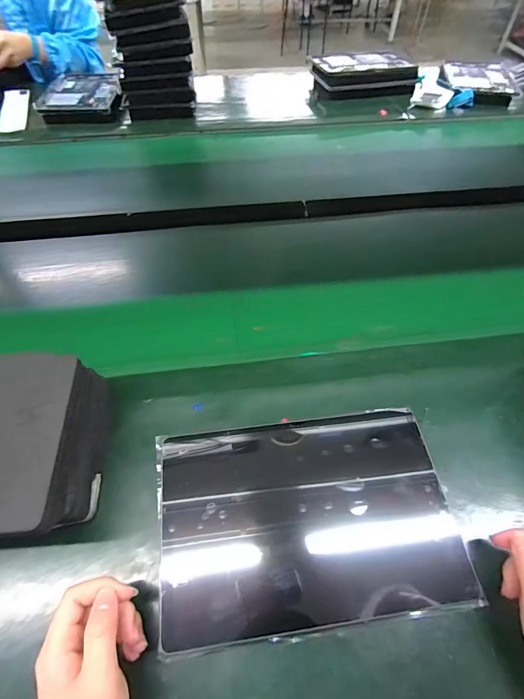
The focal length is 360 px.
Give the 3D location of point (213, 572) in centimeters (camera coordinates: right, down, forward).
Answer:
(-4.0, 18.0, 29.6)

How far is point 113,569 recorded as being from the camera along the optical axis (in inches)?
13.33

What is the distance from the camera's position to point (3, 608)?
1.054ft

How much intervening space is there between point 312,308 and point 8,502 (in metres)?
0.505

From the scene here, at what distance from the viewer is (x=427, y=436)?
0.413 meters

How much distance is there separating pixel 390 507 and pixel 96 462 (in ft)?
0.950

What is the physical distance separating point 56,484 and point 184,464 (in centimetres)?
10.6

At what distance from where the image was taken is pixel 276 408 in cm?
43.3

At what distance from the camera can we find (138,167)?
3.082ft

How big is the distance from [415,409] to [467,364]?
0.103 m

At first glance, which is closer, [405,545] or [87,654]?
[87,654]

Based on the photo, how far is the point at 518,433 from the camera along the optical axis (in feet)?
1.391

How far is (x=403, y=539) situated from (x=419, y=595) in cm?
4.1

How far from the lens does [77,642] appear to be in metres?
0.256

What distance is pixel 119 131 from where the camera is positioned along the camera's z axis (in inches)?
35.45

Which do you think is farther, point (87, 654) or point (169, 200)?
point (169, 200)

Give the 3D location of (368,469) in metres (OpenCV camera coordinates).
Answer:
(0.101, 0.114, 0.347)

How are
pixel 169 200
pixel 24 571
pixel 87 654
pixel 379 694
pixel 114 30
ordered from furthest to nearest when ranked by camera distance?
pixel 169 200 → pixel 114 30 → pixel 24 571 → pixel 379 694 → pixel 87 654

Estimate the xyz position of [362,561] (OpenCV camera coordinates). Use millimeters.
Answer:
(86, 181, 312)

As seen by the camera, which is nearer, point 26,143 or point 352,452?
point 352,452

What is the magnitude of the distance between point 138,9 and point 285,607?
1.042 m

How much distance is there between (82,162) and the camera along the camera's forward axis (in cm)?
88.0

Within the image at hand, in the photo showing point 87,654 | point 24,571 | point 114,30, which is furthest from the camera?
point 114,30
